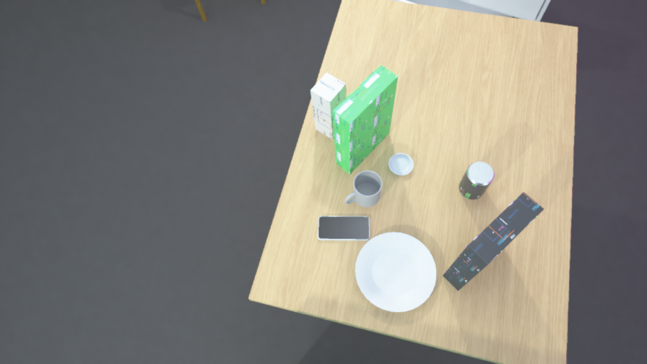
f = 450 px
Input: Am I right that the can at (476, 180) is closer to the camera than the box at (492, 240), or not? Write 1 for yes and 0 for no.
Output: 0
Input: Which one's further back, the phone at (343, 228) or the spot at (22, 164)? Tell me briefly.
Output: Looks like the spot at (22, 164).
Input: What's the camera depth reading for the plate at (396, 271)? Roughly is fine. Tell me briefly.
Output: 4ft.
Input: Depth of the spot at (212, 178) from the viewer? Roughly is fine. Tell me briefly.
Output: Approximately 8ft.
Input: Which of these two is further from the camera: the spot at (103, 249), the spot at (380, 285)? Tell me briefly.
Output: The spot at (103, 249).
